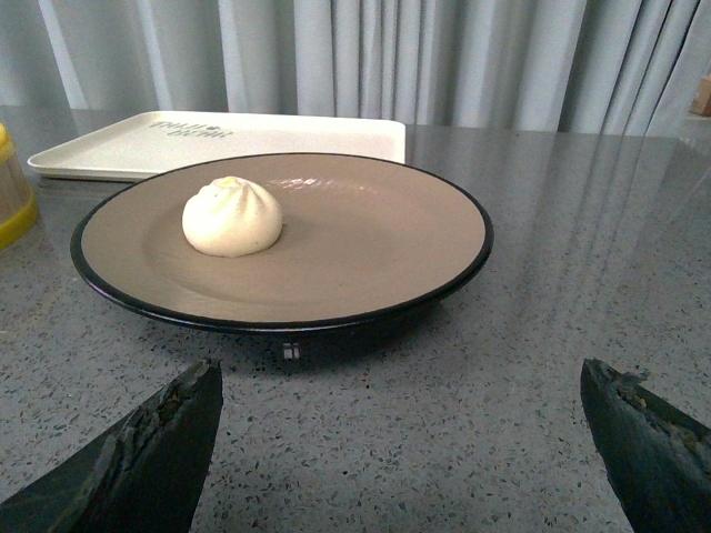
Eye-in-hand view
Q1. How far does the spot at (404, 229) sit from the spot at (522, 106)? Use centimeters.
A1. 51

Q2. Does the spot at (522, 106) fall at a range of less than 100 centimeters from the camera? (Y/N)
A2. Y.

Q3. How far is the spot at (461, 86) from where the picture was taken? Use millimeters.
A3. 665

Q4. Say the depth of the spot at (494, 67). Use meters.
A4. 0.63

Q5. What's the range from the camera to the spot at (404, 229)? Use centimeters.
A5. 28

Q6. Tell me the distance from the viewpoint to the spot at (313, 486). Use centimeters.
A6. 16

